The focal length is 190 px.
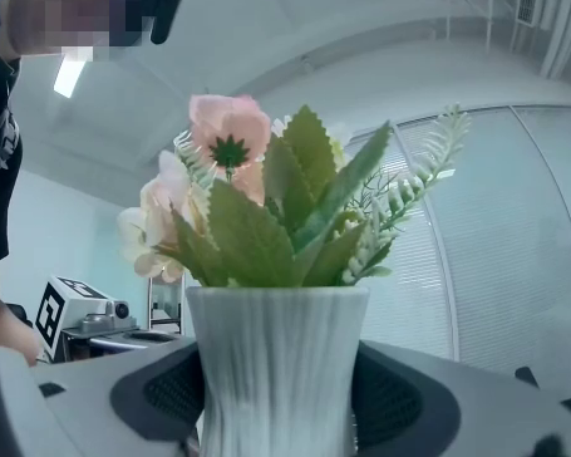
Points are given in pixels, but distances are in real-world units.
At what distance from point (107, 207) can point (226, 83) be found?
218.1 cm

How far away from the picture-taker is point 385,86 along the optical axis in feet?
4.65

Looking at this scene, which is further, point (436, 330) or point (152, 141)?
point (152, 141)

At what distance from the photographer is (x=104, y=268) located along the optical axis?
173.4cm

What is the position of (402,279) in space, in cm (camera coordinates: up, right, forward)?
(-28.5, 68.5, 99.1)

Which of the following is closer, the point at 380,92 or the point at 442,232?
the point at 442,232

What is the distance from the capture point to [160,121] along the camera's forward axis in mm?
2077

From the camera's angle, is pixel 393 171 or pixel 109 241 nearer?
pixel 393 171

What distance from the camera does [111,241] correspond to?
6.227 ft

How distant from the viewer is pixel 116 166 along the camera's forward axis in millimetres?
2183

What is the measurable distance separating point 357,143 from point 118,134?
3.09 metres

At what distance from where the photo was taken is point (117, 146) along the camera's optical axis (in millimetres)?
2191

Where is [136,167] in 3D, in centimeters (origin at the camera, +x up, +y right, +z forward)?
(101.5, -233.8, 247.2)

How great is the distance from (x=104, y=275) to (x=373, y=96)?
3.45 meters

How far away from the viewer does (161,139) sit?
2320 mm

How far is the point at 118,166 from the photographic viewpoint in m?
2.21

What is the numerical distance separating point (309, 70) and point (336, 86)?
51.1cm
